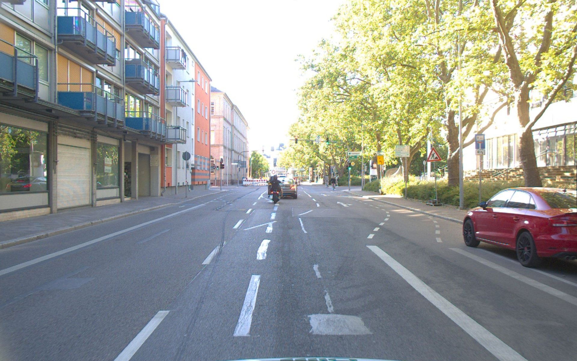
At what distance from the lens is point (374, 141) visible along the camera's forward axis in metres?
45.0

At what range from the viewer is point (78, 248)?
10.9m

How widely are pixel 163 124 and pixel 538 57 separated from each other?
991 inches

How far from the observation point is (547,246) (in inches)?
334

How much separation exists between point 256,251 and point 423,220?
32.1 ft

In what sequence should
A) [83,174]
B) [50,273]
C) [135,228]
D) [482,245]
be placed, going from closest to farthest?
[50,273] → [482,245] → [135,228] → [83,174]

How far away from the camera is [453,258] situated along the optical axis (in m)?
9.54

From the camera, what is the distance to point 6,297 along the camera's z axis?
6.46 meters

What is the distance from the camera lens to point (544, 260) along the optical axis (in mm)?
8863

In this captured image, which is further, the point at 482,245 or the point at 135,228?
the point at 135,228

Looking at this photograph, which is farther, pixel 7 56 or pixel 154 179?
pixel 154 179

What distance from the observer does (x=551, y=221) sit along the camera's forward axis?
848 centimetres

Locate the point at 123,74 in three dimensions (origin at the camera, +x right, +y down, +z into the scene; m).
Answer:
(-9.33, -5.41, 26.69)

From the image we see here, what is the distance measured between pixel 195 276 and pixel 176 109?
33.0 m

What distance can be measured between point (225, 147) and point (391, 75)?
145ft

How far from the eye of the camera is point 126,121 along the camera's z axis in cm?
2680

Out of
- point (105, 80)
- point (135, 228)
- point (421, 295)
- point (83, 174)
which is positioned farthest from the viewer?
point (105, 80)

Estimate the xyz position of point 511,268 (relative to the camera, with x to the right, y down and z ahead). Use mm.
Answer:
(3857, 1526, 8573)

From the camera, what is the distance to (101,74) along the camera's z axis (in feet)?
76.3

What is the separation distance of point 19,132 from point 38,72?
14.1 feet

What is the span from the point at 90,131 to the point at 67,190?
3412mm

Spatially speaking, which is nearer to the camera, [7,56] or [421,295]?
[421,295]

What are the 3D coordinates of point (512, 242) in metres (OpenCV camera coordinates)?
(4.34, 1.22, 9.61)
